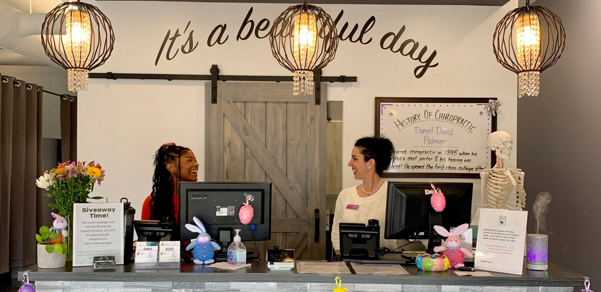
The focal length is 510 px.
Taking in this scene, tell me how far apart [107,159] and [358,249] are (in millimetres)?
2545

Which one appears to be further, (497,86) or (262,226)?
(497,86)

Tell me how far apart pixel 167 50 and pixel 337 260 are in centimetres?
254

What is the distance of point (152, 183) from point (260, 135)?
104 cm

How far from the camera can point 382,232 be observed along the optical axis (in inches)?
148

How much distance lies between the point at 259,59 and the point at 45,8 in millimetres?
2795

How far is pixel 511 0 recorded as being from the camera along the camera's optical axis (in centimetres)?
465

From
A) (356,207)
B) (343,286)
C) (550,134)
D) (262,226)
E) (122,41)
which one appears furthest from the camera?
(550,134)

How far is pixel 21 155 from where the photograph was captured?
5.63m

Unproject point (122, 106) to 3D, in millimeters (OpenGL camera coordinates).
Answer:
(-1547, 345, -4449)

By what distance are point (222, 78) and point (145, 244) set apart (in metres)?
2.07

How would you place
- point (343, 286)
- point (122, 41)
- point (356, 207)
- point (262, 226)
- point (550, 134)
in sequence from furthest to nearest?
point (550, 134)
point (122, 41)
point (356, 207)
point (262, 226)
point (343, 286)

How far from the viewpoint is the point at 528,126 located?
5.89m

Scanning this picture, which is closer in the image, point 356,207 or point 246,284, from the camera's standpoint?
point 246,284

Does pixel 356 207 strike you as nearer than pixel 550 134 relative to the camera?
Yes

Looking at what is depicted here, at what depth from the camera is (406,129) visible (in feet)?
14.9

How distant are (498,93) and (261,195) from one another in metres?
2.66

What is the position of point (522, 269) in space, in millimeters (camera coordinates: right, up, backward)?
(1141, -637, -2629)

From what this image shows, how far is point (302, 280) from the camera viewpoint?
2.58 m

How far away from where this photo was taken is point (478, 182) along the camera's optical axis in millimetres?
4613

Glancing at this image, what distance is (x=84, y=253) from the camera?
8.80 feet

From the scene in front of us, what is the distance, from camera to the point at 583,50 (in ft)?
15.8

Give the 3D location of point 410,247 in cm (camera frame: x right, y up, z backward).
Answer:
(84, -77, -390)
